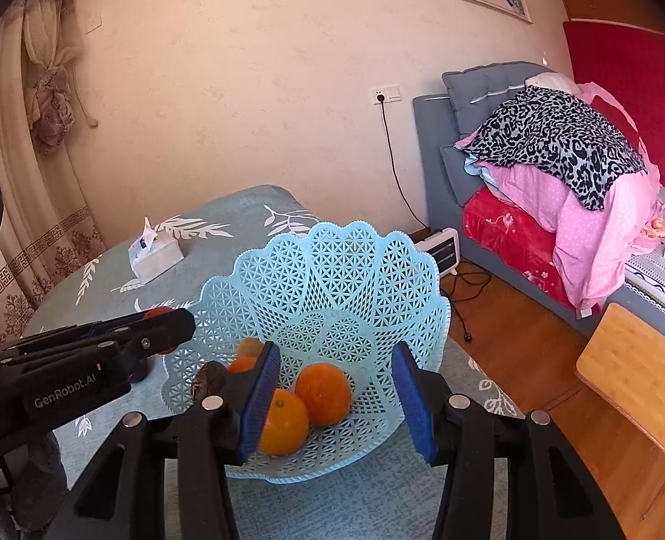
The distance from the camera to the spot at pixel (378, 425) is 131 millimeters.
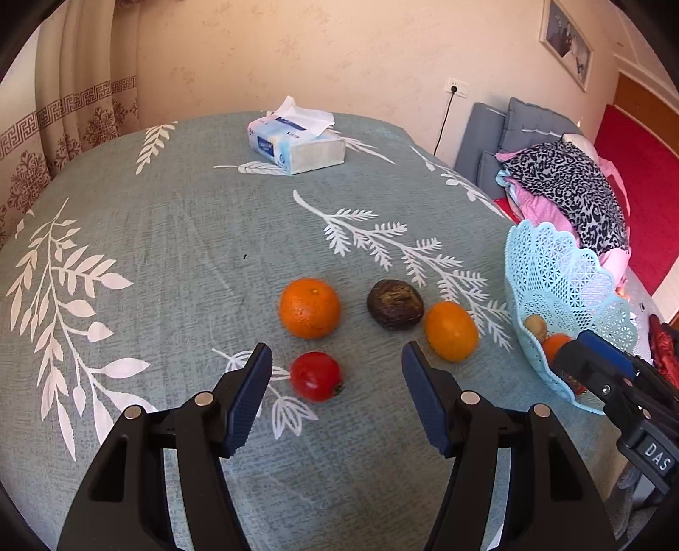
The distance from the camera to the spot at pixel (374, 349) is 171 millimeters.
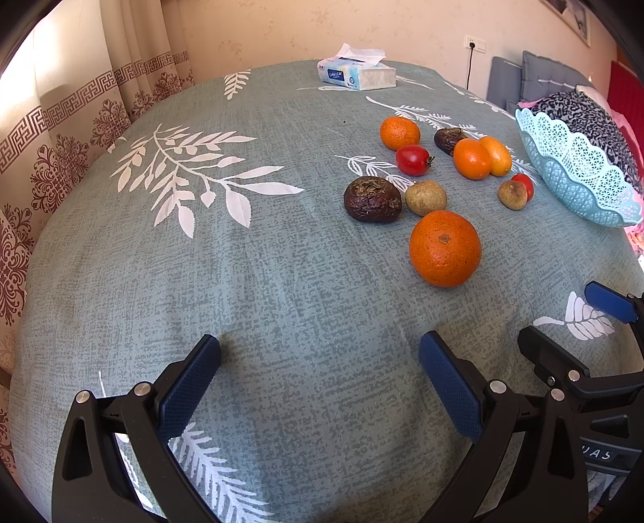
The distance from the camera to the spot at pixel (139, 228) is 172 millimeters.
